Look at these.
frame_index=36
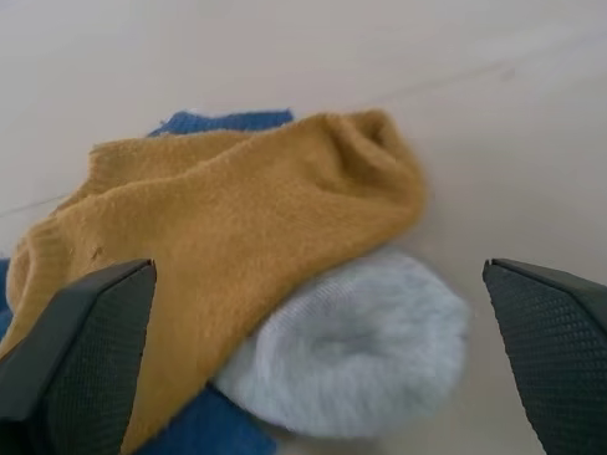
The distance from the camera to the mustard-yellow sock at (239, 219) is 168 millimetres.
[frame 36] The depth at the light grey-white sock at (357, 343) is 133 millimetres.
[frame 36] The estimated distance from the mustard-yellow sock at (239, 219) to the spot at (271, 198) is 15 millimetres.
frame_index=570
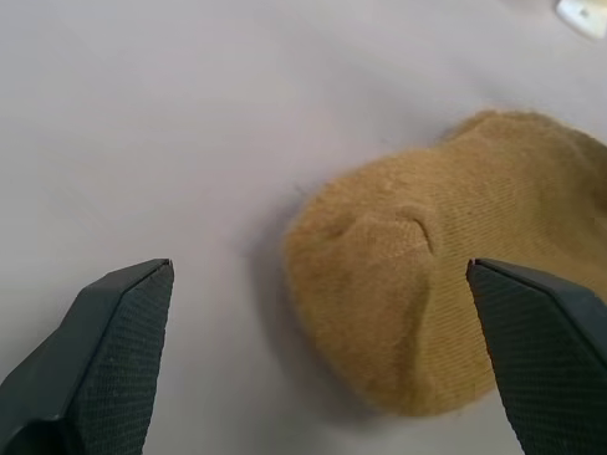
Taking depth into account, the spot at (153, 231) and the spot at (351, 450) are 69 millimetres apart.
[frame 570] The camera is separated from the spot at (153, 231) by 121 millimetres.
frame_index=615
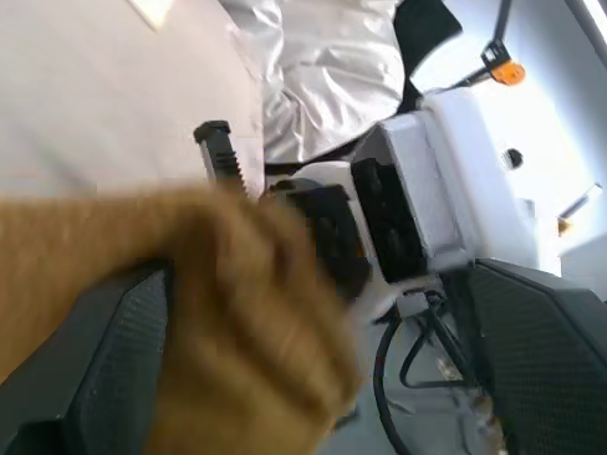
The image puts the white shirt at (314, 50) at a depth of 817 millimetres.
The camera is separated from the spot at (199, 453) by 99 millimetres.
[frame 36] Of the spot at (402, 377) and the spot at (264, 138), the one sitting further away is the spot at (264, 138).
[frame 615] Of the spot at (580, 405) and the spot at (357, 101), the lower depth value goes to the spot at (580, 405).
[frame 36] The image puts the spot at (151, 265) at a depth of 103 millimetres.
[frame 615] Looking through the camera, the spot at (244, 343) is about 102 millimetres away.
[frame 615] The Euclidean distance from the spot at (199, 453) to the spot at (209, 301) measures 32 millimetres.
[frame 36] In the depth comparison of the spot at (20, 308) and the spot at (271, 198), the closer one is the spot at (20, 308).
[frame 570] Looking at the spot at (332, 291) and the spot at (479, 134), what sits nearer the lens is the spot at (332, 291).
